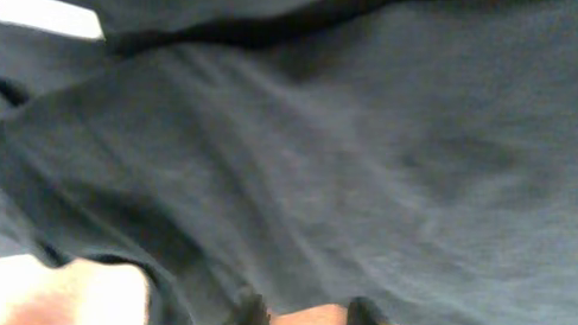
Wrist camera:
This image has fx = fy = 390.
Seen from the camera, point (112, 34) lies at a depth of 156 millimetres.
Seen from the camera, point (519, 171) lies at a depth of 150 millimetres.
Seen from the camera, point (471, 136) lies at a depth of 150 millimetres.
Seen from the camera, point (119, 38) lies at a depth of 157 millimetres.
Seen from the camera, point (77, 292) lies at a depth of 312 millimetres.
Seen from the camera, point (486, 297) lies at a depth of 196 millimetres.
